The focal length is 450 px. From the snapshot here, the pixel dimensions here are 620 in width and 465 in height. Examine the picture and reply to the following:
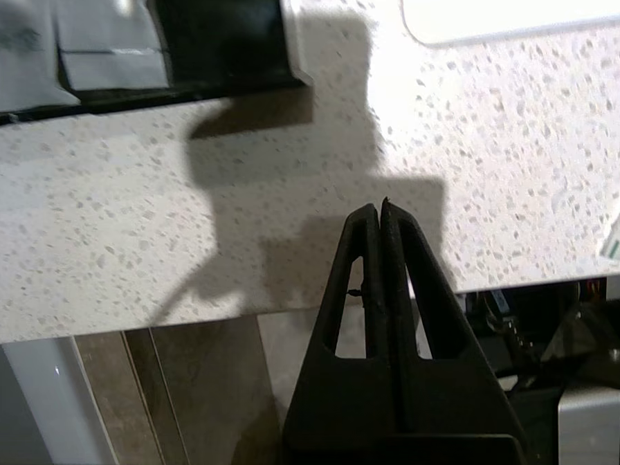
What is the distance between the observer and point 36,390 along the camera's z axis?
1.822 feet

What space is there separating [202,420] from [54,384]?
26.6cm

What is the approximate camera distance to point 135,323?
9.92 inches

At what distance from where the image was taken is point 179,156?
22.3cm

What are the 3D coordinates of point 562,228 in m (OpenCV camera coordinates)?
(0.132, -0.002, 0.225)

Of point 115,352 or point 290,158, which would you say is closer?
point 290,158

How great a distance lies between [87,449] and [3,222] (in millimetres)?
473

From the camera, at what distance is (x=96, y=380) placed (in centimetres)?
56.0

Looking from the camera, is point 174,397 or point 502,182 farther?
point 174,397

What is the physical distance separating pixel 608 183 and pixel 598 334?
23.7 cm

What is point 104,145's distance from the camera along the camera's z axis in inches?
8.76

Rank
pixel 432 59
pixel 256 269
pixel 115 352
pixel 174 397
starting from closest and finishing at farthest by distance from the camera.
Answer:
pixel 432 59, pixel 256 269, pixel 115 352, pixel 174 397

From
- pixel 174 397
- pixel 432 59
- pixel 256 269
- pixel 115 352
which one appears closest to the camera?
pixel 432 59

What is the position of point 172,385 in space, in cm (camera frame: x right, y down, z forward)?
(-19.5, 21.9, 65.2)

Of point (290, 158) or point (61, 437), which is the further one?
point (61, 437)

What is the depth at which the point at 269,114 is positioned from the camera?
0.705ft

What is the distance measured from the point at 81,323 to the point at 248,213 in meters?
0.114

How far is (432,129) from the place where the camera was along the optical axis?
214 mm

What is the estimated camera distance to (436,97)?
20.9 cm

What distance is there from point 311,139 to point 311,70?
0.101 ft

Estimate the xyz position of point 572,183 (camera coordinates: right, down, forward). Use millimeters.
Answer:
(133, -25, 218)

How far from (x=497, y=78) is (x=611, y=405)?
280mm

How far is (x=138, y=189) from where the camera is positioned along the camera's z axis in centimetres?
22.8
